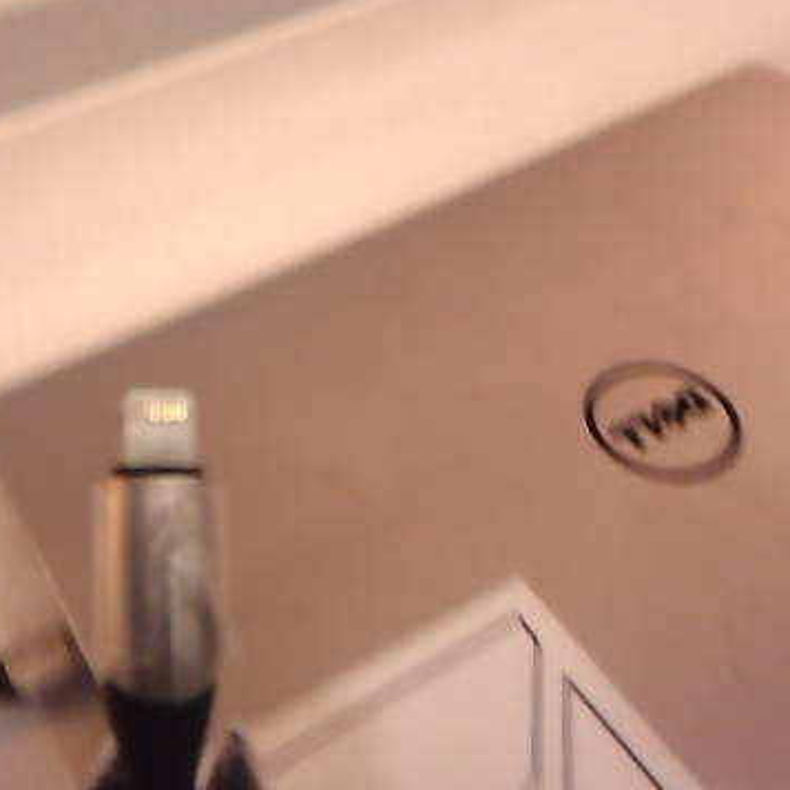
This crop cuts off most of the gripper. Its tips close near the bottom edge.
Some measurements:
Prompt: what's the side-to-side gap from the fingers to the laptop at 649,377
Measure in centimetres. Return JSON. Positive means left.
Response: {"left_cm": -11}

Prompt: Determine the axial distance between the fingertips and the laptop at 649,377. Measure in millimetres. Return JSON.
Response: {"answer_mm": 184}

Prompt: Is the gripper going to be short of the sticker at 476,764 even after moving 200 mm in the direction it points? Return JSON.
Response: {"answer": false}

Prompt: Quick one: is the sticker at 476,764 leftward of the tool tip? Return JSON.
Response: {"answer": false}

